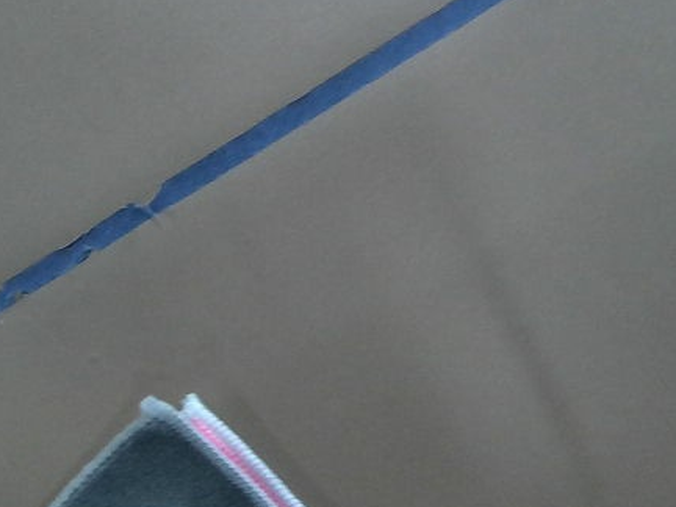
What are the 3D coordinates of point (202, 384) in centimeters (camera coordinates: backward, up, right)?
(-28.9, -5.2, -5.4)

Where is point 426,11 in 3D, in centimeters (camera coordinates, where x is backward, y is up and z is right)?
(-27.4, 9.2, 3.4)

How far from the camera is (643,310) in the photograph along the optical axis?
26.9cm

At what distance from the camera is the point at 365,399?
0.282m

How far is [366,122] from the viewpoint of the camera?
0.912 feet

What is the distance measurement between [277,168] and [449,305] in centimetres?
8.5

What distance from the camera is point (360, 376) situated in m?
0.282

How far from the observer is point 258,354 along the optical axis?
286 mm

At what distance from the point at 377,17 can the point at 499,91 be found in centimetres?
5.4

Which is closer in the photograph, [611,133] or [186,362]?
[611,133]

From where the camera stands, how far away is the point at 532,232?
27.3 centimetres

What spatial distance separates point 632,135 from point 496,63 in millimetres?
55

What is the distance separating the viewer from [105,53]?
0.290 meters

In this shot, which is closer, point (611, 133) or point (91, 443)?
point (611, 133)

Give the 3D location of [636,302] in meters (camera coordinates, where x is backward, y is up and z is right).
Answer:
(-0.270, -0.018, 0.107)

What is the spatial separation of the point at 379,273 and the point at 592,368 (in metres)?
0.084

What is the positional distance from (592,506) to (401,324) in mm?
94

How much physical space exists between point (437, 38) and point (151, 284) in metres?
0.148

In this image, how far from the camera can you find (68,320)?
11.62 inches

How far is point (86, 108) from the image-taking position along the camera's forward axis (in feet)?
0.956
